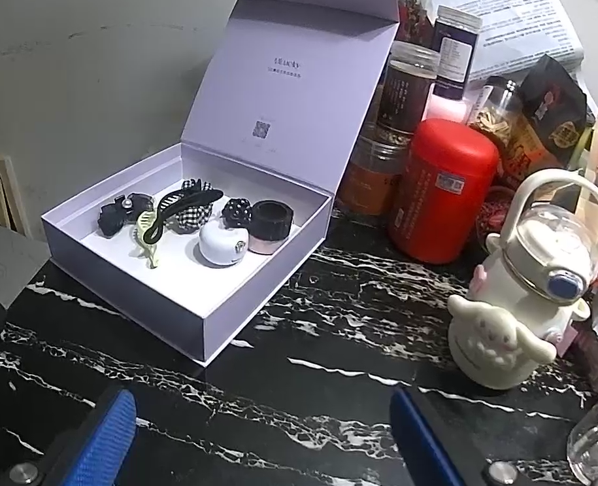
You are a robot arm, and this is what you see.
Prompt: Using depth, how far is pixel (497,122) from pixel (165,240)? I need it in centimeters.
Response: Roughly 41.1 centimeters.

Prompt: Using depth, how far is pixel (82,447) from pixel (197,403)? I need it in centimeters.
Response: Roughly 22.0 centimeters.

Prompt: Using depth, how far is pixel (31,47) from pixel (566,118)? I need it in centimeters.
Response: Roughly 86.5 centimeters.

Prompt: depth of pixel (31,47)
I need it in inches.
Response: 23.4 inches from the camera.

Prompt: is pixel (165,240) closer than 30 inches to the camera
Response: yes

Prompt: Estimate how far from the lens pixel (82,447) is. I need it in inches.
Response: Estimated at 3.0 inches.

